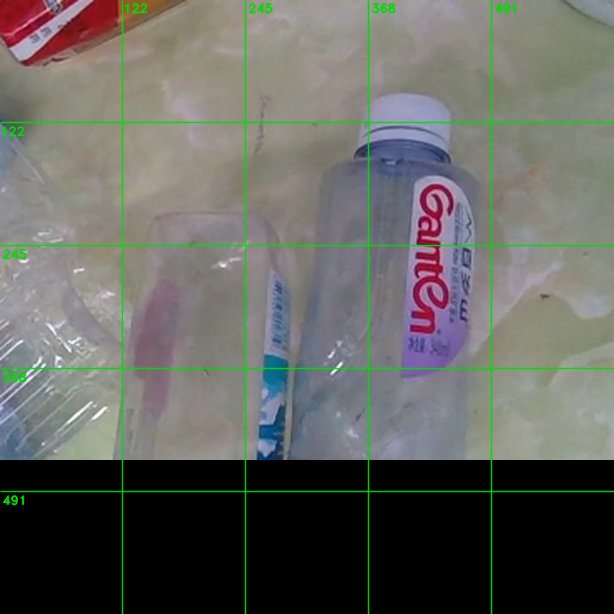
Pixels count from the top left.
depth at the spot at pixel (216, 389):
202 mm
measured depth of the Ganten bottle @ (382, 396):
191 mm
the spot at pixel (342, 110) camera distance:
281 mm
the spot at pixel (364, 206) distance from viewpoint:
212 mm
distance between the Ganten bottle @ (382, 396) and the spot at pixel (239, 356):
47 mm
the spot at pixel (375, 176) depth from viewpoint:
214 mm
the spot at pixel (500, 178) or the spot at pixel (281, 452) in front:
the spot at pixel (281, 452)
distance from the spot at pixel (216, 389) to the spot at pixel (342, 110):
135 mm
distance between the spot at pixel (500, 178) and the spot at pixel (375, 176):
68 mm
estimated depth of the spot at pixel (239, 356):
206 mm
